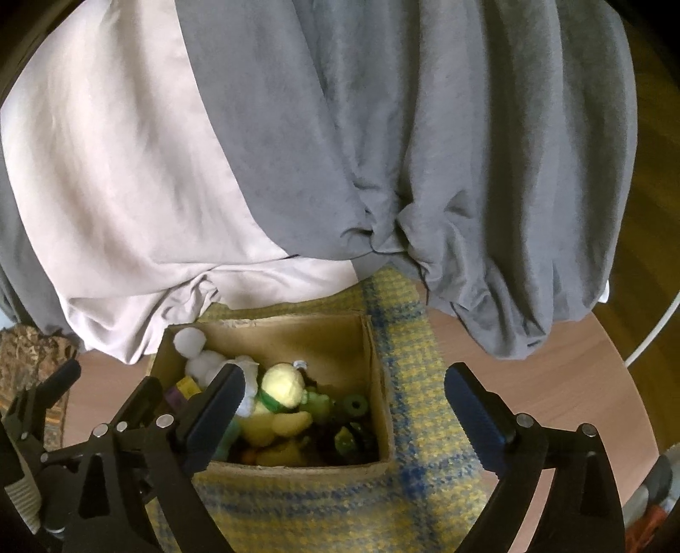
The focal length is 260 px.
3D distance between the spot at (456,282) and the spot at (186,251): 18 inches
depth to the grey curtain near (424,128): 9 inches
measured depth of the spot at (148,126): 9 inches
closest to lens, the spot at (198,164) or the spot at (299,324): the spot at (299,324)
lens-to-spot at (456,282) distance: 16 inches
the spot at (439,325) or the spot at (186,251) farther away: the spot at (439,325)
